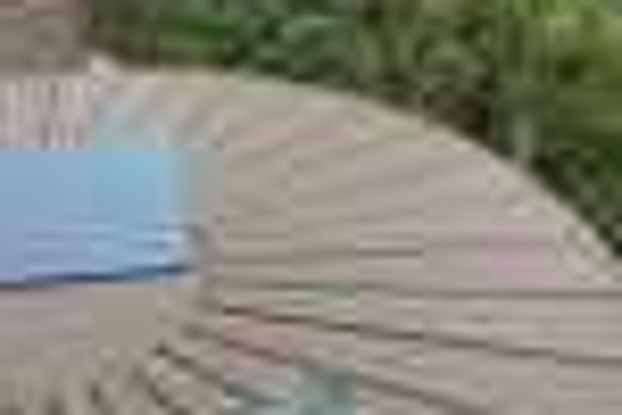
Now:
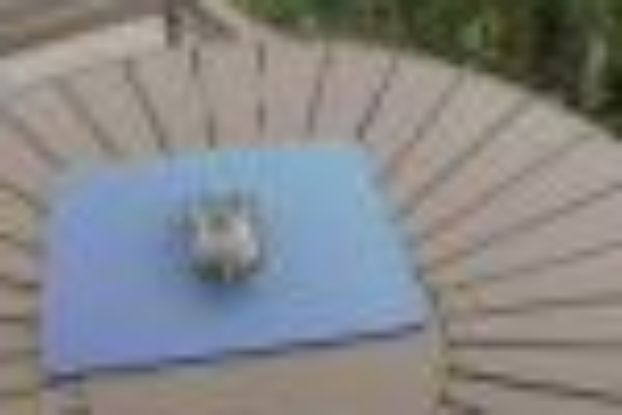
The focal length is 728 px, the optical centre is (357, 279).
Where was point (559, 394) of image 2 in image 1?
[325, 327]
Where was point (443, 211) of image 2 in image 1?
[244, 184]
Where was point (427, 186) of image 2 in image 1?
[234, 167]
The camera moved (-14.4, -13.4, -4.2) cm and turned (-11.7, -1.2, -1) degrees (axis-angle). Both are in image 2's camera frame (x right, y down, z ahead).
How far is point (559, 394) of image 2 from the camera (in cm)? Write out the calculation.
Same point in image 1: (325, 327)
Lens distortion: too large to triangulate
Estimated depth ≈ 46.1 cm
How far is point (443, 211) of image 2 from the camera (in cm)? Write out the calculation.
Same point in image 1: (244, 184)
Lens distortion: small
Without the rotation = (244, 184) rotated by (11.7, 1.2, 1) degrees = (257, 25)
Disparity in x = 257 − 443 = -186 px
Pixels from centre = 257 − 357 = -100 px
Depth = (focal length × move right − pixels from centre × move ahead) / disparity = (728 × (-14.4) − (-100) × (-4.2)) / (-186) = (-10483.2 − 420) / (-186) = -10903.2 / (-186) = 58.6 cm
